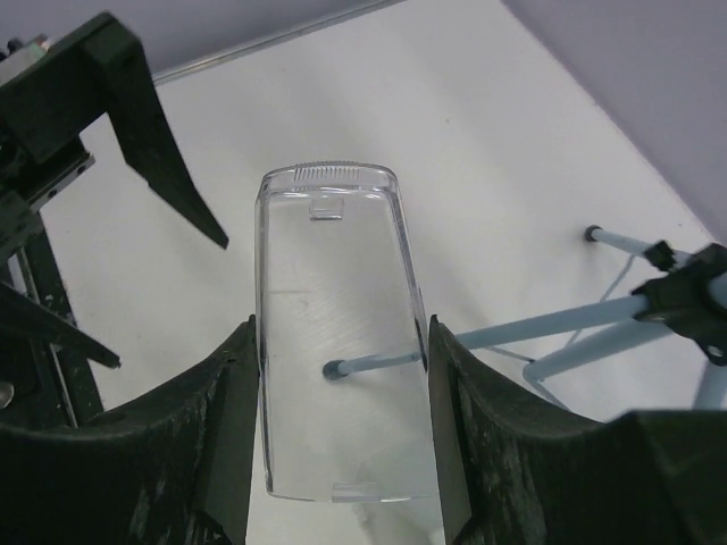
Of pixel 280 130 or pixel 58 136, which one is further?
pixel 280 130

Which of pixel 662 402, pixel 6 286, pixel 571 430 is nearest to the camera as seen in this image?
pixel 571 430

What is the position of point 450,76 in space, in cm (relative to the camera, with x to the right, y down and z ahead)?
(11.7, -27.7, 61.9)

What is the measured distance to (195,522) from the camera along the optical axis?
3.16 inches

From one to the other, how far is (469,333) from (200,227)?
0.643ft

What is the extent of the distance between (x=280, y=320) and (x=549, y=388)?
40.6 cm

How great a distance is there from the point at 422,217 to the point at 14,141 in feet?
1.34

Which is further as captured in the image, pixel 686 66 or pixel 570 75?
pixel 570 75

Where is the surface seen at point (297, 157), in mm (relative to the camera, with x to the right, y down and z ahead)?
(-87, -147, 557)

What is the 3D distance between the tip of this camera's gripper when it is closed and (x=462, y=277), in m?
0.38

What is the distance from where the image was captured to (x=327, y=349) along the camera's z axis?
15.2 centimetres

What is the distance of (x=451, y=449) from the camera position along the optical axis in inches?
4.14

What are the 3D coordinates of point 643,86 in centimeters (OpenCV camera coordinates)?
(34.5, -23.4, 54.8)

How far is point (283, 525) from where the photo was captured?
0.41 m

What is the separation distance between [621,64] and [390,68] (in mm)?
298

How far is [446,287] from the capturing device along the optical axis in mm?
505

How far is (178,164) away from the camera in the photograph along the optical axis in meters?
0.23

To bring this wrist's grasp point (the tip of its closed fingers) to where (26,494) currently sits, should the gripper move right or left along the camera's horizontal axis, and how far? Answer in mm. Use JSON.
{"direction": "left", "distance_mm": 29}

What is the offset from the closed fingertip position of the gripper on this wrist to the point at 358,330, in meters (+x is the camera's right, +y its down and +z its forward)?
(0.003, -0.001, 0.000)

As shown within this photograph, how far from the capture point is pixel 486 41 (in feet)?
2.12

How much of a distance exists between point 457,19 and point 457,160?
253 millimetres

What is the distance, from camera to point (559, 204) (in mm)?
552

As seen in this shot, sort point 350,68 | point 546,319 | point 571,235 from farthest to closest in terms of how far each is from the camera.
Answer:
point 350,68 → point 571,235 → point 546,319

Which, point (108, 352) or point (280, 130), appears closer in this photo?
point (108, 352)

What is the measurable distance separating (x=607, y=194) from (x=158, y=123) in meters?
0.54

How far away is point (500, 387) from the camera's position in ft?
0.29

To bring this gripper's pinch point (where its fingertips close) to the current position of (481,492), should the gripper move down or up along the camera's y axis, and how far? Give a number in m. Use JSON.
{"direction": "down", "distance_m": 0.019}
